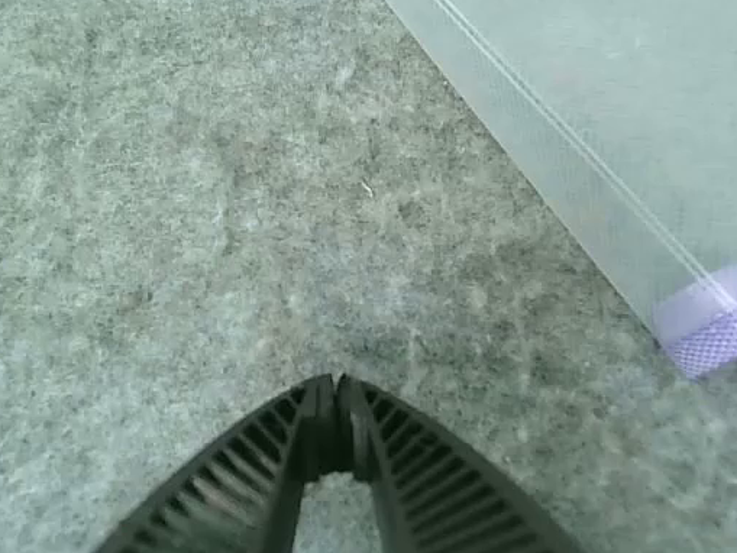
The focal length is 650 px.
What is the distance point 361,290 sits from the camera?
0.168 metres

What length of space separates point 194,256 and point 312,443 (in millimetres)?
71

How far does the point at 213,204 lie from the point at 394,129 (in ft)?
0.177

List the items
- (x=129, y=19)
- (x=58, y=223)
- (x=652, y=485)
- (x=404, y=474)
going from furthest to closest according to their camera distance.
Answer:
(x=129, y=19) → (x=58, y=223) → (x=652, y=485) → (x=404, y=474)

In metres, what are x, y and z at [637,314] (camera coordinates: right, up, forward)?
(0.068, -0.010, 0.165)

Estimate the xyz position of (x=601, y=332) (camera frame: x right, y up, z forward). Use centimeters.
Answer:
(5.9, -1.4, 16.4)

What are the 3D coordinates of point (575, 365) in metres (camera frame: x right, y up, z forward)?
(0.051, -0.022, 0.161)

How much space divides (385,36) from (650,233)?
0.305 feet

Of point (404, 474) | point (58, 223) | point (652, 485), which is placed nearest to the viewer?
point (404, 474)

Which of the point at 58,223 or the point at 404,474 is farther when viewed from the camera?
the point at 58,223

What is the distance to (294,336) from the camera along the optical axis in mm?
164

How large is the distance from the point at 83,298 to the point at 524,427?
11.5cm

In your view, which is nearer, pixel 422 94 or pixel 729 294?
pixel 729 294

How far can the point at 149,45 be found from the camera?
19.2 cm

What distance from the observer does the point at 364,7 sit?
19.7cm

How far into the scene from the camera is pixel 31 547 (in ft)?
0.485

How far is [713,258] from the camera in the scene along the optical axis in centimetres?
17.0

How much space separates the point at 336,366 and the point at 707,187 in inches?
4.33

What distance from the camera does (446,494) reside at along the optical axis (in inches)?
3.76

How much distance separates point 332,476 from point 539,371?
5.6 centimetres

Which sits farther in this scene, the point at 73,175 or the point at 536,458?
the point at 73,175

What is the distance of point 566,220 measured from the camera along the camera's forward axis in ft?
0.571

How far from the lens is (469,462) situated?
0.331 feet
